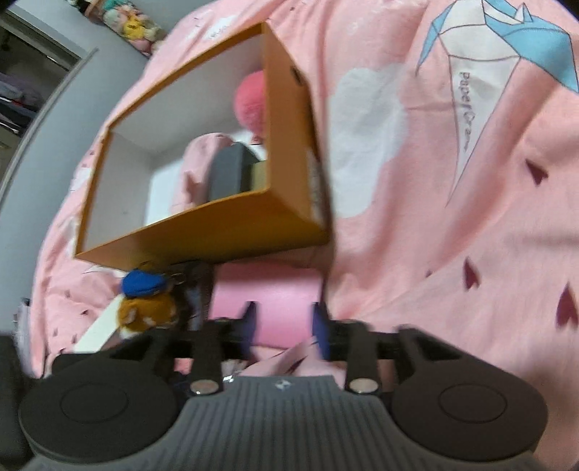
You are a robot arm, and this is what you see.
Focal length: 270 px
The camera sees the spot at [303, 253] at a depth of 260 mm.
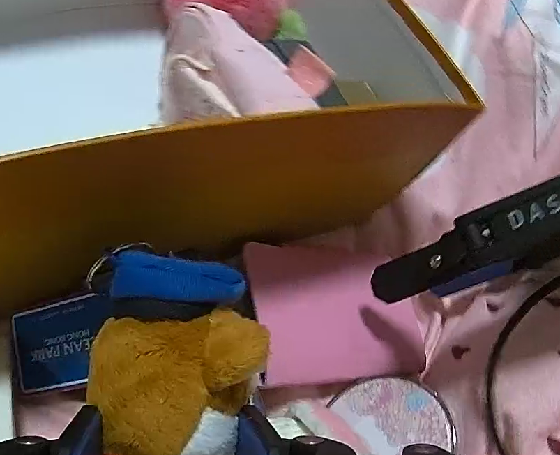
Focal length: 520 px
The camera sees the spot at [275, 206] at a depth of 244 mm.
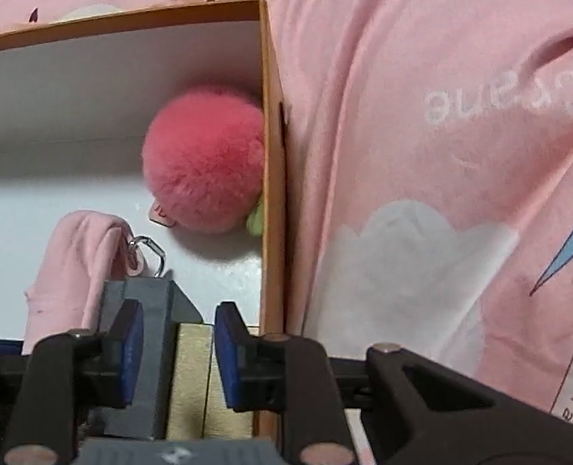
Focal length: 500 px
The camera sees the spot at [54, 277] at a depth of 219 mm.
